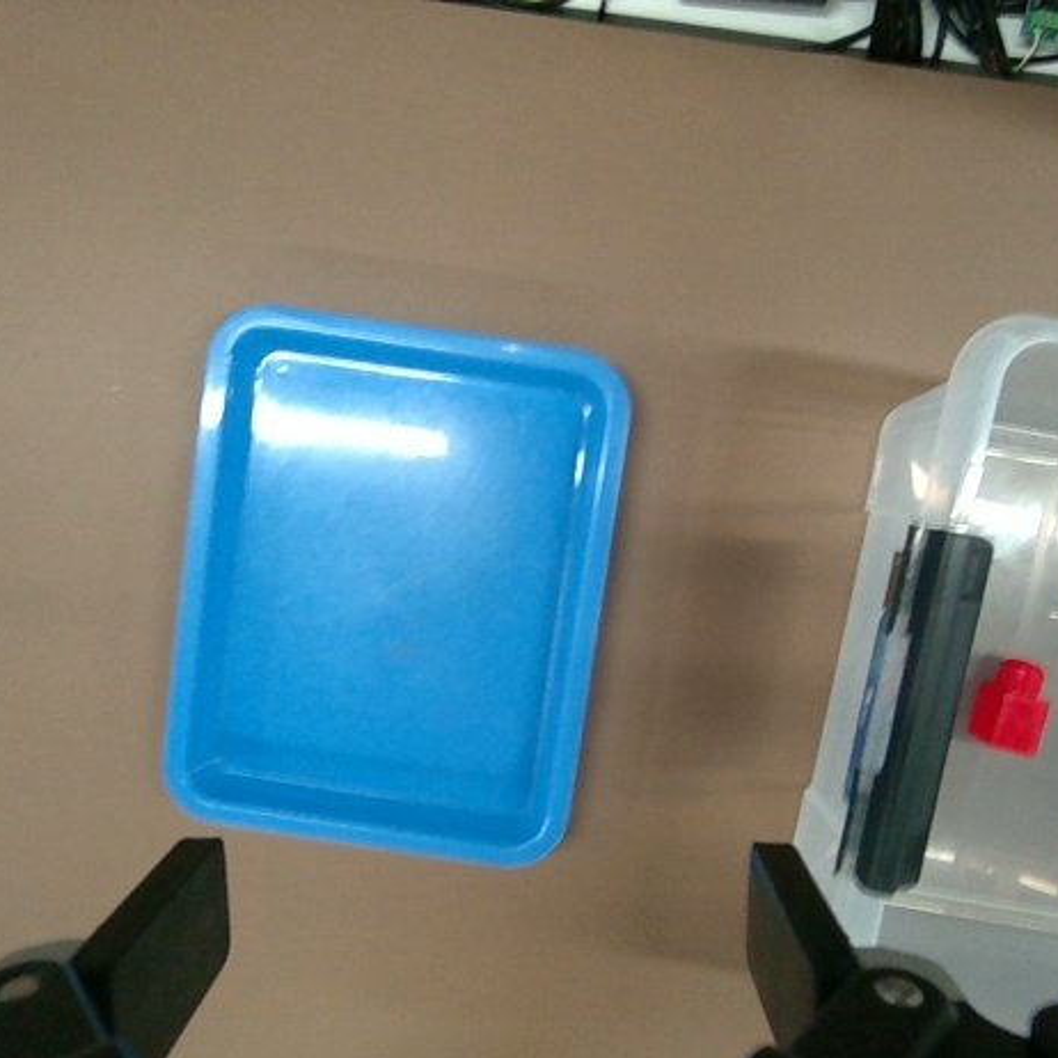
Can you tell me whether the blue tray at x=406, y=493 or the red block at x=1011, y=715 is smaller in real life?
The red block.
Toward the blue tray at x=406, y=493, does the red block at x=1011, y=715 need to move up or down in the image?
Up.
Direction check: does moving the blue tray at x=406, y=493 to the red block at x=1011, y=715 mean going left or right in the image?
Right.
